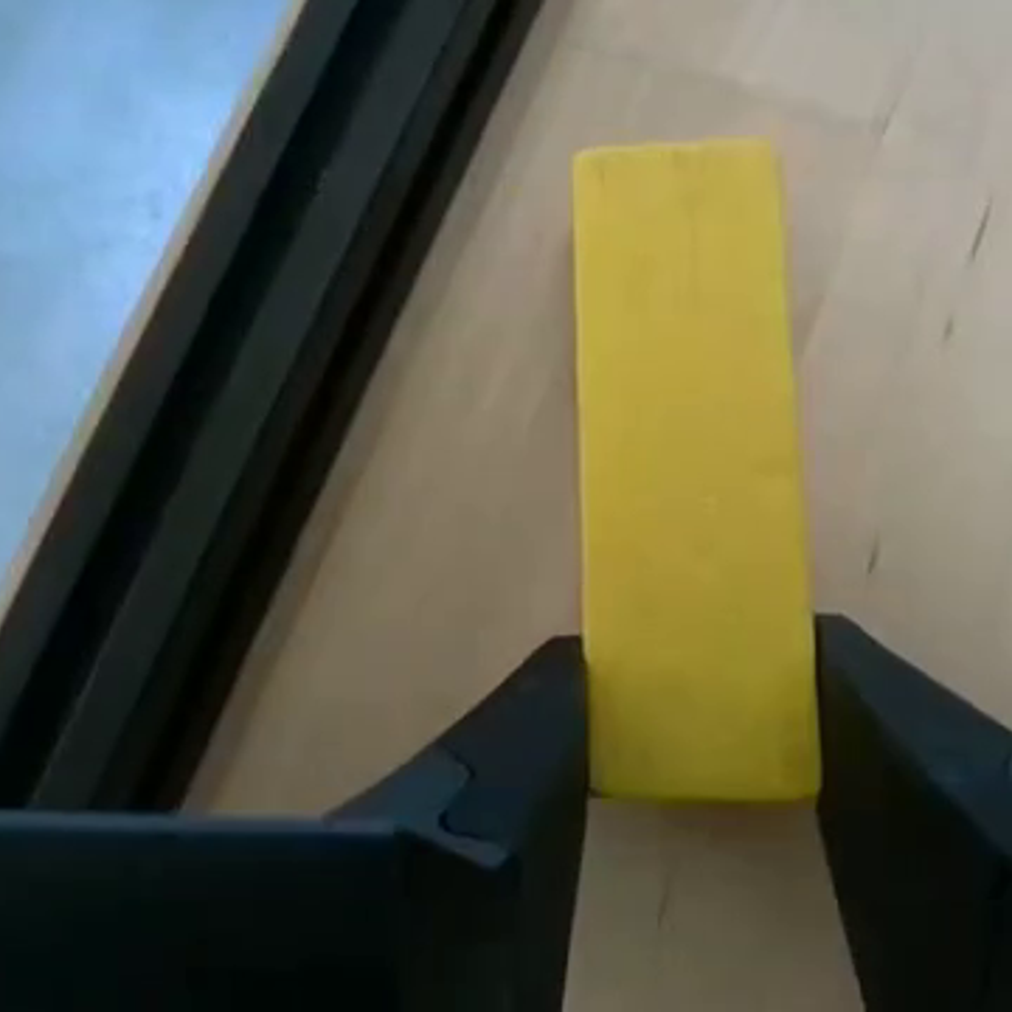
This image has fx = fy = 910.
Input: Tell me how wide the yellow rectangular wooden block seen at [692, 462] is. [cm] Answer in JSON.
Output: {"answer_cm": 2.4}
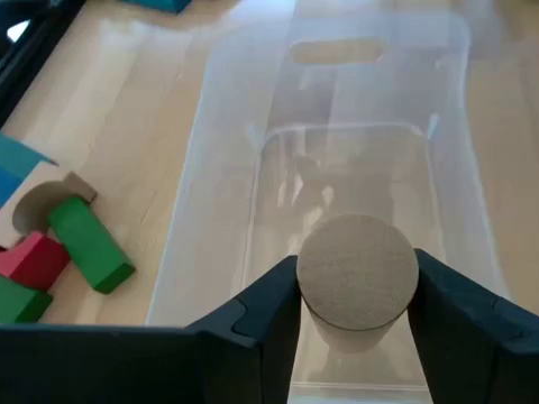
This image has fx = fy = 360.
Input: Tell me how wide the plain round wooden cylinder seen at [357, 273] is. [cm] Answer in JSON.
Output: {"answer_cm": 2.8}
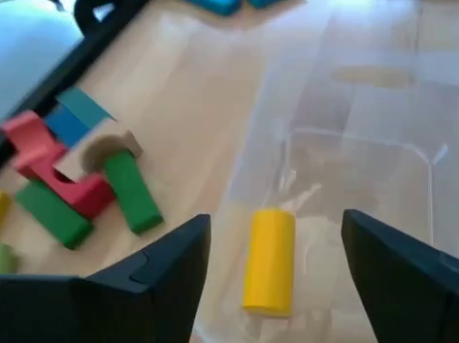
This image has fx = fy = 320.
Input: Tell me how wide the yellow block seen at [269, 261] is. [cm] Answer in JSON.
Output: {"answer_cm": 2.9}
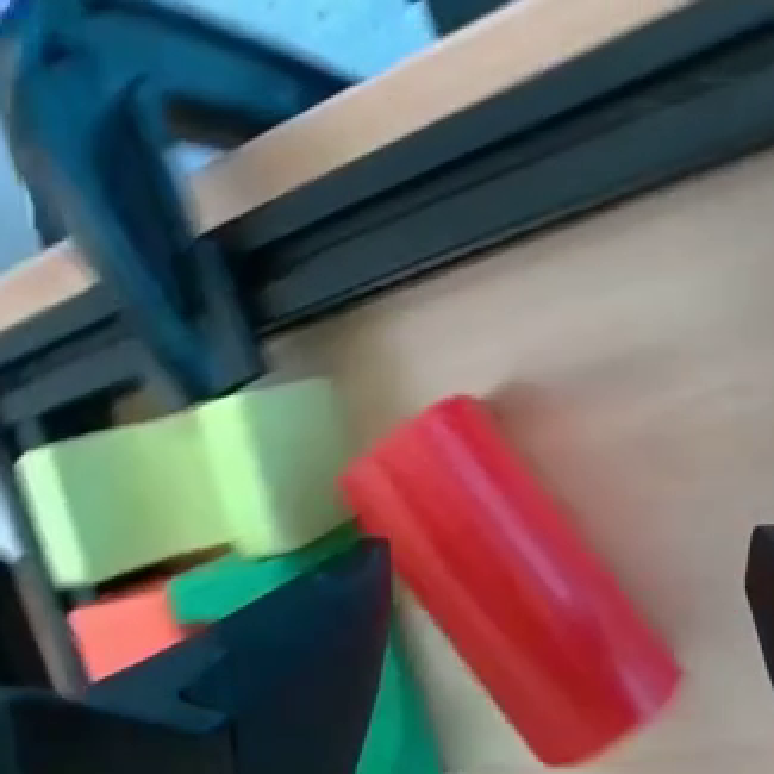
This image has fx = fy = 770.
Input: Tell me how wide the red cylinder seen at [513, 618] is. [cm] Answer in JSON.
Output: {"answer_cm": 2.9}
